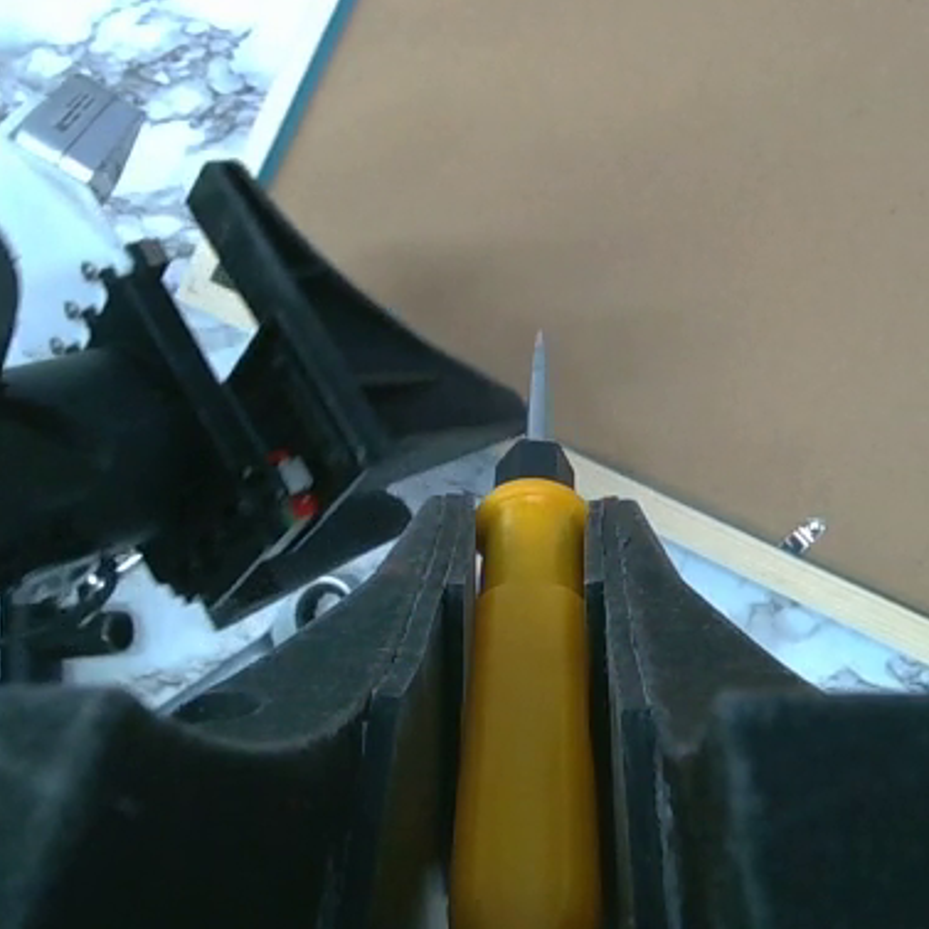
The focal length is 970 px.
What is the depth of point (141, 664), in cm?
45.1
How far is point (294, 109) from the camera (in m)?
0.467
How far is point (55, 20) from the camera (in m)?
0.513
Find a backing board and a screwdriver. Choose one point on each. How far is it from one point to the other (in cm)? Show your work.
Backing board: pixel (895, 151), depth ~ 38.6 cm
Screwdriver: pixel (528, 848), depth ~ 5.3 cm
Difference in the image plane ~ 17.7 cm
Depth difference = 38.6 - 5.3 = 33.3 cm
Total distance = sqrt(difference in the image plane**2 + depth difference**2) = sqrt(17.7**2 + 33.3**2) = 37.7 cm
